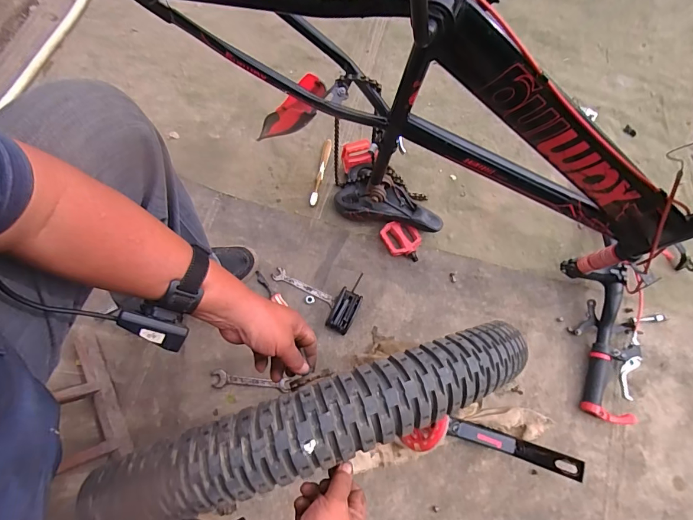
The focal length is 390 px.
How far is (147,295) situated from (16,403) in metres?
0.13

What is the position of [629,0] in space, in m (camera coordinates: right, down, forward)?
(0.722, -0.664, 1.010)

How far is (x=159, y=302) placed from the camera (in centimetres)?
38.9

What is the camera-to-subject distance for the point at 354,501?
449 millimetres

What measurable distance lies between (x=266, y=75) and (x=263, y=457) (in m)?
0.48

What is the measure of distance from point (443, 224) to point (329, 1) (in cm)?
50.9

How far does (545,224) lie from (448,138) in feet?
1.33

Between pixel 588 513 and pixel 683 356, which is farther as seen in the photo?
pixel 683 356

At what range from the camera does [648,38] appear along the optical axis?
96.7cm

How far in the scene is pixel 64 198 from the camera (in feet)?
1.00

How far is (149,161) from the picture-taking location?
1.351ft

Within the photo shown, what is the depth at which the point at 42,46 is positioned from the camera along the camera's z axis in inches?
36.93

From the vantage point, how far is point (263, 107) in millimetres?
939

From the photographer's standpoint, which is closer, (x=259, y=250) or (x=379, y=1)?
(x=379, y=1)

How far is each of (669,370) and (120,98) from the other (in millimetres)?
1005

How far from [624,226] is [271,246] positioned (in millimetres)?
631

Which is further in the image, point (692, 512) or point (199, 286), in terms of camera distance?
point (692, 512)

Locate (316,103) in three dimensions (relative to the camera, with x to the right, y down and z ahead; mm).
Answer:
(-44, -228, 564)

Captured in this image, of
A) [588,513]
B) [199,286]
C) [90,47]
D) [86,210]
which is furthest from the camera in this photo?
[90,47]

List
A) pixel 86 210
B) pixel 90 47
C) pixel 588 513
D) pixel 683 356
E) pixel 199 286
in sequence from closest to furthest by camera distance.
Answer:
1. pixel 86 210
2. pixel 199 286
3. pixel 588 513
4. pixel 683 356
5. pixel 90 47

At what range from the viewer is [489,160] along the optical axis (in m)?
0.58

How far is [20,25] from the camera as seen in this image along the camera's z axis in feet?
3.08

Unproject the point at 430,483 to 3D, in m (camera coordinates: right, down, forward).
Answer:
(0.150, 0.399, 0.698)
